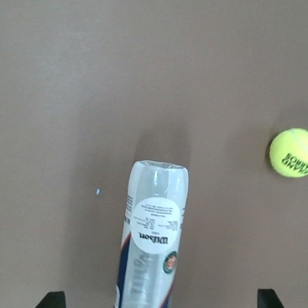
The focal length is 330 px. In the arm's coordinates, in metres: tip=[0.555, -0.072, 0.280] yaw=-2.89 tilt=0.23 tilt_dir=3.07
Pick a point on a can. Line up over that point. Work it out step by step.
Can: at (152, 246)
Going straight down, the gripper lands at: (127, 189)
Error right in the picture ≈ 0.024 m
Error up in the picture ≈ -0.065 m
Picture right, in the arm's axes = (cos(yaw), sin(yaw)) = (cos(-2.89), sin(-2.89)) = (-0.969, -0.249)
Picture up, in the arm's axes = (-sin(yaw), cos(yaw)) = (0.249, -0.969)
Move = error right × picture right + error up × picture up = 0.024 × (-0.969, -0.249) + (-0.065) × (0.249, -0.969) = (-0.039, 0.057) m
Target = tip + move = (0.555, -0.072) + (-0.039, 0.057) = (0.516, -0.015) m
Length of the move = √((-0.039)² + 0.057²) = 0.069 m
Lined up before moving (within 0.02 m)? 0.069 ≥ 0.02, so no
